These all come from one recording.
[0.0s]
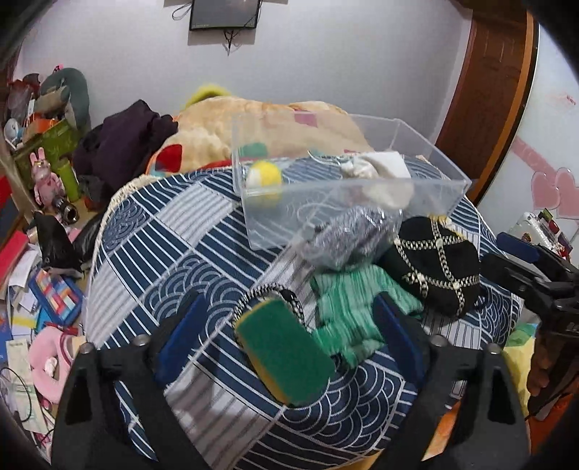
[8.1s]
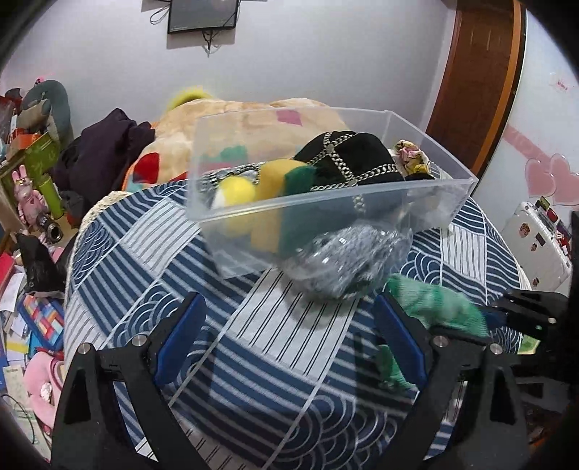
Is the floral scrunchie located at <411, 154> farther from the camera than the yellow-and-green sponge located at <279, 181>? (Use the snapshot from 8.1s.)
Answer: Yes.
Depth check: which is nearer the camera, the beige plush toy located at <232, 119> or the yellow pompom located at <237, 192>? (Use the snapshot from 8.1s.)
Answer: yellow pompom
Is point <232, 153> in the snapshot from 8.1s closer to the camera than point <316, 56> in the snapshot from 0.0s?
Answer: Yes.
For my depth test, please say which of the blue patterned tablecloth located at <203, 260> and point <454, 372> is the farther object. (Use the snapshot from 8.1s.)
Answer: blue patterned tablecloth located at <203, 260>
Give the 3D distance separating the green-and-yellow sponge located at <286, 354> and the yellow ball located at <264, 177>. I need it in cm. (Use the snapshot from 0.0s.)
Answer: 15.0
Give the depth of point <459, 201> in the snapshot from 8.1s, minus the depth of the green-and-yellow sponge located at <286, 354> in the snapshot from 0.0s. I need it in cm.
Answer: 6.7
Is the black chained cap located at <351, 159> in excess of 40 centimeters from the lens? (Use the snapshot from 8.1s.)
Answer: No.
